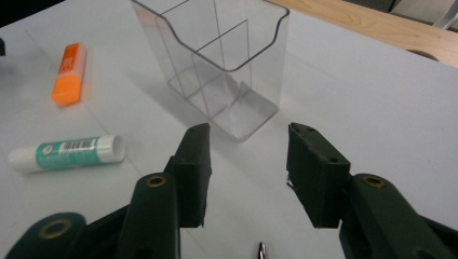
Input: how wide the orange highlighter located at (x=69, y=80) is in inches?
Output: 1.2 inches
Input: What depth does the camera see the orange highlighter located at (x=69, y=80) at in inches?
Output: 10.8 inches
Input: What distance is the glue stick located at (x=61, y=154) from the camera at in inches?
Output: 8.1 inches
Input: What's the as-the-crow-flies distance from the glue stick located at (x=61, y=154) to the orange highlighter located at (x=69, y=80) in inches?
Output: 4.5 inches
